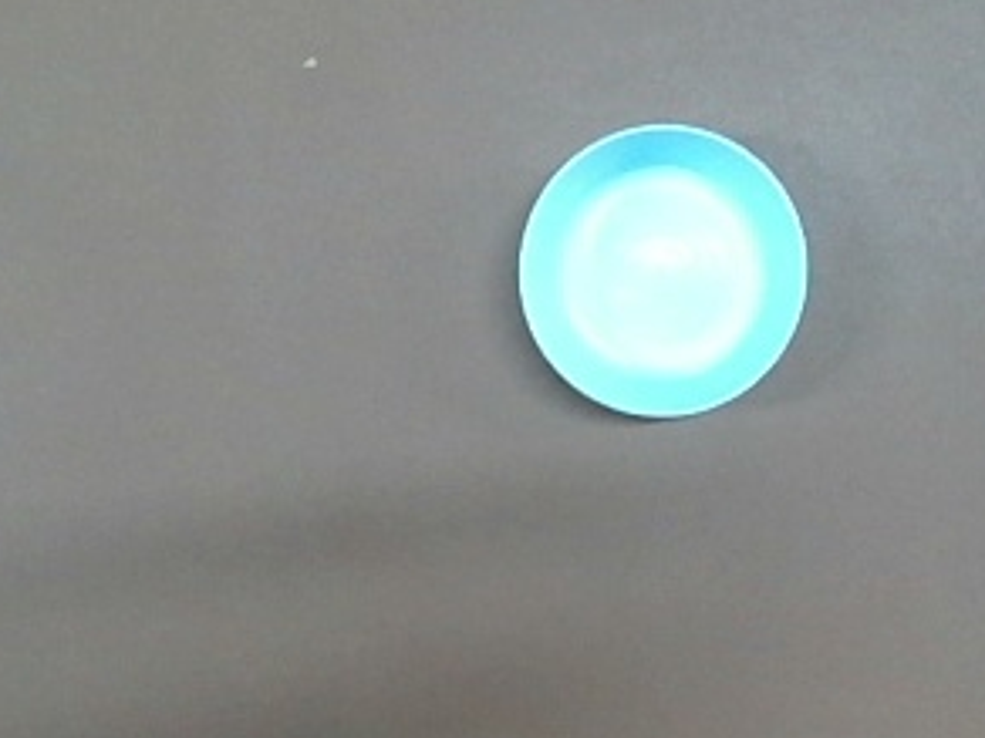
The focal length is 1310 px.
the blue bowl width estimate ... 12.6 centimeters.
